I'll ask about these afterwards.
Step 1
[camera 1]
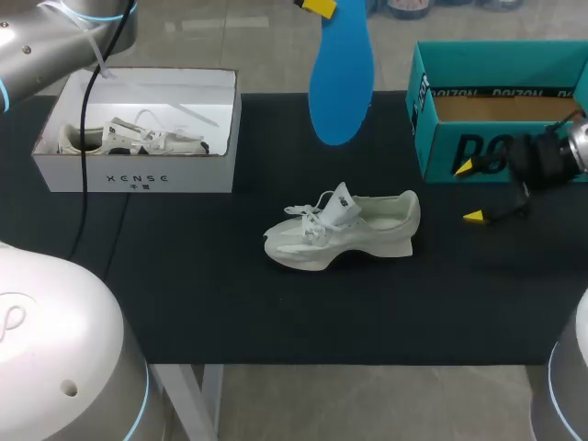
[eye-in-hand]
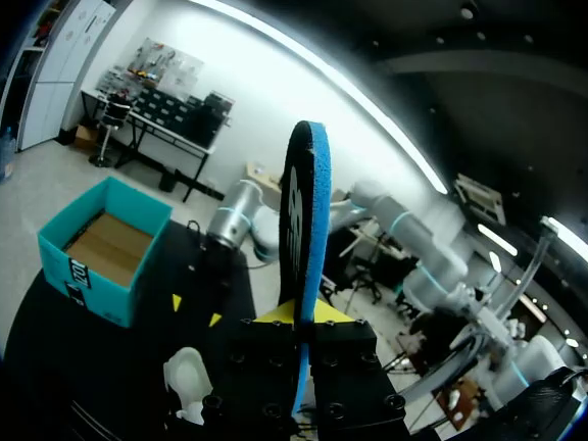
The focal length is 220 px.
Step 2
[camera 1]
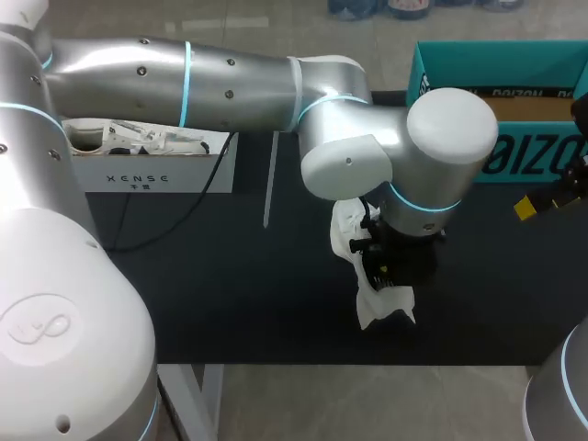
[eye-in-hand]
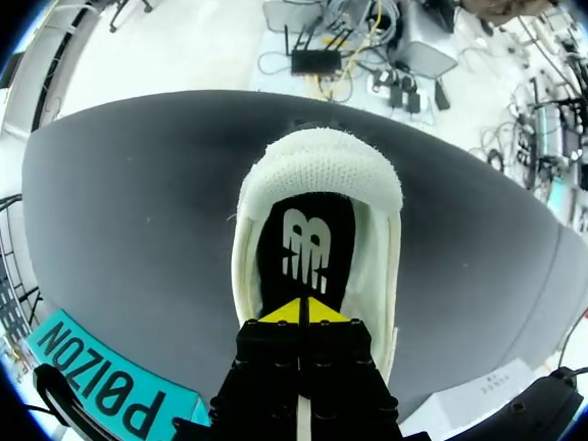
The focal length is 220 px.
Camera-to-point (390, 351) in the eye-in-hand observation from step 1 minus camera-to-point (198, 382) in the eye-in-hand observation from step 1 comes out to 1.9m.
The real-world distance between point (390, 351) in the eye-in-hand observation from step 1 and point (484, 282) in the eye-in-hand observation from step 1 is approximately 5.3m.
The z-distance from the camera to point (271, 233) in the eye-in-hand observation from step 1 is 0.5m.
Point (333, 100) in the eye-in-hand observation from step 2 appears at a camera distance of 0.7m.
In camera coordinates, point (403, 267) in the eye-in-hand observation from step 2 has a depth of 0.2m.
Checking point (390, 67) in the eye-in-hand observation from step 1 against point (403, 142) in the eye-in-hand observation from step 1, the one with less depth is point (390, 67) in the eye-in-hand observation from step 1.
